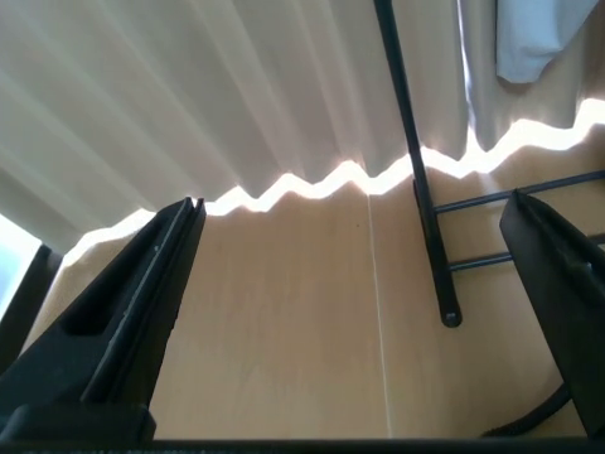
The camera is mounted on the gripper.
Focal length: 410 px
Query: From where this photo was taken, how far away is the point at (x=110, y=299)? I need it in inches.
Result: Roughly 4.6 in
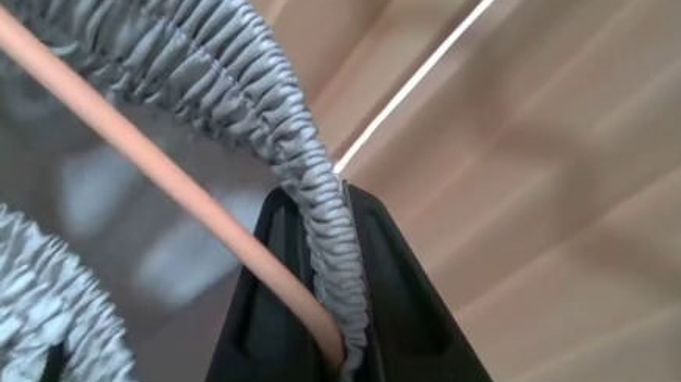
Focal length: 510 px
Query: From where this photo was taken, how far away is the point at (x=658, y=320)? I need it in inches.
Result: Roughly 24.2 in
